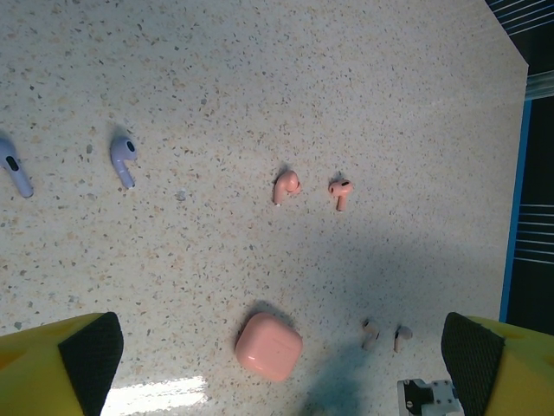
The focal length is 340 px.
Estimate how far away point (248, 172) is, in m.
0.272
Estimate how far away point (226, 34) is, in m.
0.255
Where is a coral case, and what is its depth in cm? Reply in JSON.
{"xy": [269, 346], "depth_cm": 26.5}
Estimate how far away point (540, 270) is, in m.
0.640
